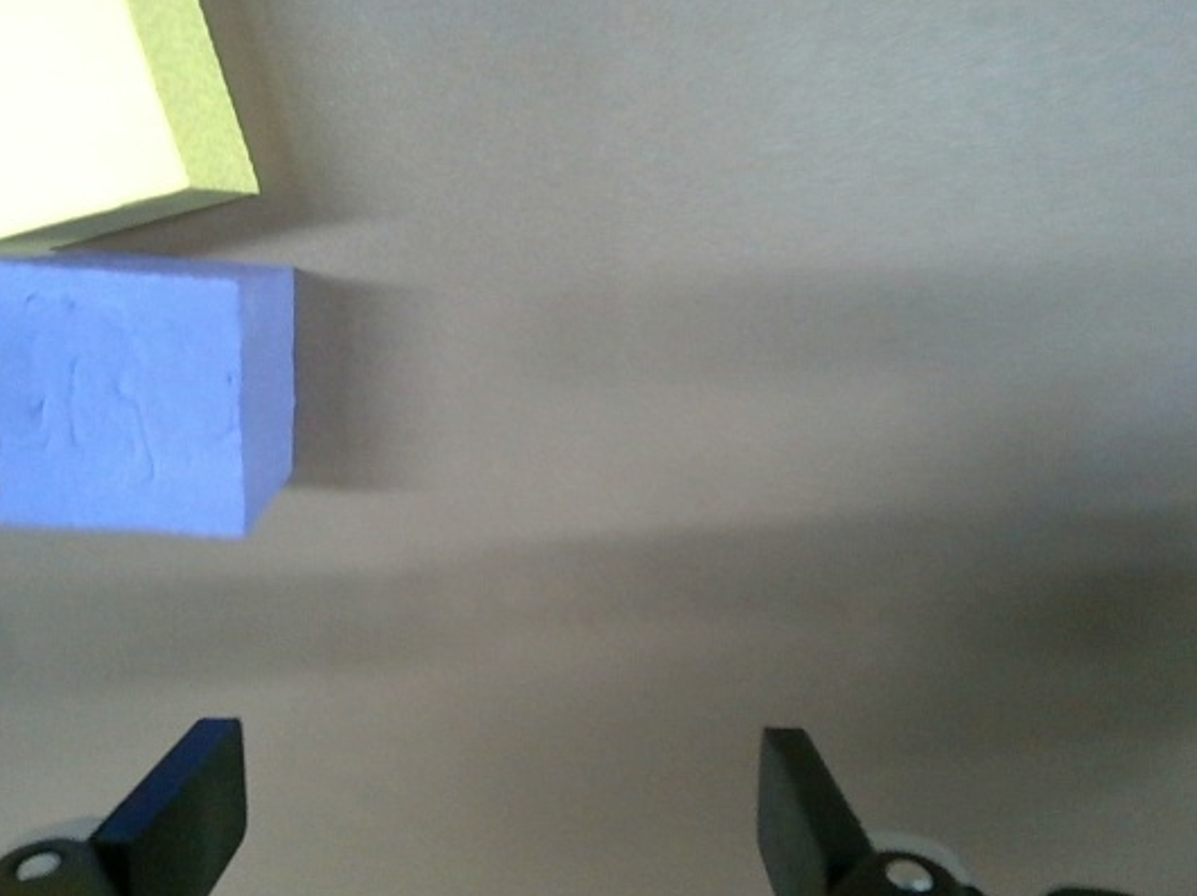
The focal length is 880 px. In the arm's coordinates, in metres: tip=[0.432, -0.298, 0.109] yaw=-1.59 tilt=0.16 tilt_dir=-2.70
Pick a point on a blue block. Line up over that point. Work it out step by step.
Blue block: at (136, 375)
Where the gripper would land: (498, 553)
Offset right in the picture ≈ -0.079 m
Offset up in the picture ≈ 0.069 m
Picture right, in the arm's axes = (cos(yaw), sin(yaw)) = (cos(-1.59), sin(-1.59)) = (-0.019, -1.000)
Picture up, in the arm's axes = (-sin(yaw), cos(yaw)) = (1.000, -0.019)
Move = offset right · picture right + offset up · picture up = -0.079 · (-0.019, -1.000) + 0.069 · (1.000, -0.019) = (0.071, 0.078) m
Goal = tip + move = (0.432, -0.298) + (0.071, 0.078) = (0.503, -0.220) m
Length of the move = √(0.071² + 0.078²) = 0.105 m
Lined up before the move (within 0.02 m)? 0.105 ≥ 0.02, so no
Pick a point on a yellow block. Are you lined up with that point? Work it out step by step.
Yellow block: at (32, 91)
Where the gripper would land: (498, 553)
Offset right in the picture ≈ -0.093 m
Offset up in the picture ≈ 0.130 m
Picture right, in the arm's axes = (cos(yaw), sin(yaw)) = (cos(-1.59), sin(-1.59)) = (-0.019, -1.000)
Picture up, in the arm's axes = (-sin(yaw), cos(yaw)) = (1.000, -0.019)
Move = offset right · picture right + offset up · picture up = -0.093 · (-0.019, -1.000) + 0.130 · (1.000, -0.019) = (0.132, 0.091) m
Goal = tip + move = (0.432, -0.298) + (0.132, 0.091) = (0.564, -0.207) m
Length of the move = √(0.132² + 0.091²) = 0.160 m
Lined up (within 0.02 m)? 0.160 ≥ 0.02, so no
